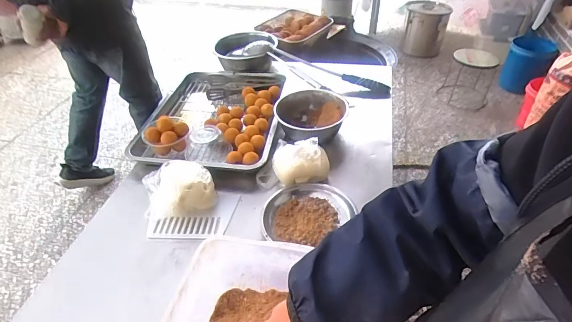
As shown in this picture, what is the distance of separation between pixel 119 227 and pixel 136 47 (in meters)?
1.112

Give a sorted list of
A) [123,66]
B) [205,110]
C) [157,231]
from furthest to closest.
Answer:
[123,66]
[205,110]
[157,231]

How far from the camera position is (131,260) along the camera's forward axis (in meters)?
0.655

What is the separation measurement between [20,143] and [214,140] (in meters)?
2.207

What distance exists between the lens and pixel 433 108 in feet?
8.899

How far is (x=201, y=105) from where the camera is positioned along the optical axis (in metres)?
1.073

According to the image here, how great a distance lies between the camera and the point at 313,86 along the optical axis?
1088 millimetres

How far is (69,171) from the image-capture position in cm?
185.7

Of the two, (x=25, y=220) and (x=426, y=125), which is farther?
(x=426, y=125)

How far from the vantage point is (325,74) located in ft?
3.665

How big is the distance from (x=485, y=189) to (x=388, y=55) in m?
1.527

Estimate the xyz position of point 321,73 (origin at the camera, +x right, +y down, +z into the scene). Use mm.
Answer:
(110, -272, 1115)

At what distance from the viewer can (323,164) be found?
2.577 feet

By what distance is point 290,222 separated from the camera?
2.322 feet

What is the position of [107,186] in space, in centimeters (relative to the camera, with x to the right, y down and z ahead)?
(-101.3, 14.7, 204.5)

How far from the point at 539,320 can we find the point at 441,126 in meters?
2.543

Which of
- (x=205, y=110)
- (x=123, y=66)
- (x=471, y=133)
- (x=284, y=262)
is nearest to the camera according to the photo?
(x=284, y=262)

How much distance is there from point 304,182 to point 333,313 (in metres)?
0.457

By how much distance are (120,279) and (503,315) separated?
607 millimetres

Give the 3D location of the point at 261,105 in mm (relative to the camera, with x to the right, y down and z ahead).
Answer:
(-67, -149, 969)

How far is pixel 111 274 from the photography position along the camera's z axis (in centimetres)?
62.5

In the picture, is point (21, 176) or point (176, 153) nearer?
point (176, 153)

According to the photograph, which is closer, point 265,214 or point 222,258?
point 222,258
